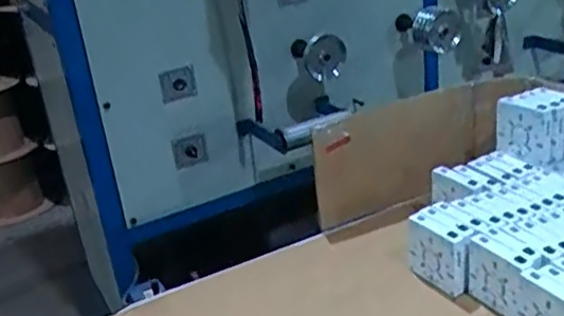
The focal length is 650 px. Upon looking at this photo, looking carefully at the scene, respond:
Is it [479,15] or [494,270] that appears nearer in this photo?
[494,270]

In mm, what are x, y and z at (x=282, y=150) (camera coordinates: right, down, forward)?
(0, -19, 1659)

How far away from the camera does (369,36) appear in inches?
75.83

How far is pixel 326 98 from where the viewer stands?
1700 millimetres

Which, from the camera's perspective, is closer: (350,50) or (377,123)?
(377,123)

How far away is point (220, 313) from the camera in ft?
2.806

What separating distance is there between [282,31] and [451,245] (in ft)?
3.508

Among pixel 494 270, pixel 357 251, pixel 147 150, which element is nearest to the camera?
pixel 494 270

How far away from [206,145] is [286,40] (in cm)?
37.3

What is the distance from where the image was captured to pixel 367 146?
1032 mm

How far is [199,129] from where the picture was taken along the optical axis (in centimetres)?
167.3

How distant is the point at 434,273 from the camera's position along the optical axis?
33.88 inches

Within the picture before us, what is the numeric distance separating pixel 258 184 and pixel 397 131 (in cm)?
74.9

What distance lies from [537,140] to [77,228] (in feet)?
6.104

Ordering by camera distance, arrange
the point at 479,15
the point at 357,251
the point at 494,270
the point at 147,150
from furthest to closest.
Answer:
1. the point at 479,15
2. the point at 147,150
3. the point at 357,251
4. the point at 494,270

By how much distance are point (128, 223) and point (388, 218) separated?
0.887 metres

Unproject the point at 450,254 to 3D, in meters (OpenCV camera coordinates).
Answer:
(0.216, 0.124, 0.833)

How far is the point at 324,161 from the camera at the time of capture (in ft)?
3.341

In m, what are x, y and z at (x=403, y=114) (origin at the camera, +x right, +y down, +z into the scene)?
(0.191, -0.068, 1.015)

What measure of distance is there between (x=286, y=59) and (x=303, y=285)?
1.058 meters

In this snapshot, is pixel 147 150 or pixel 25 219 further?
pixel 25 219

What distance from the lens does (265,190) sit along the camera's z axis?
174.7 centimetres

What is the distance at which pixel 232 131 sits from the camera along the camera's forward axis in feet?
5.537
